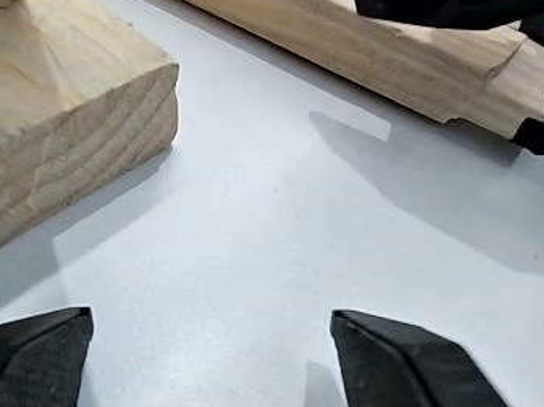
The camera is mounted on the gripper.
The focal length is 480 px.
The camera's distance to the spot at [206, 262] comes out to 0.121 m.
The spot at [118, 83] has a depth from the camera of 0.115 m.
Seen from the camera, of the spot at [34, 217] and the spot at [460, 296] the further one is the spot at [460, 296].
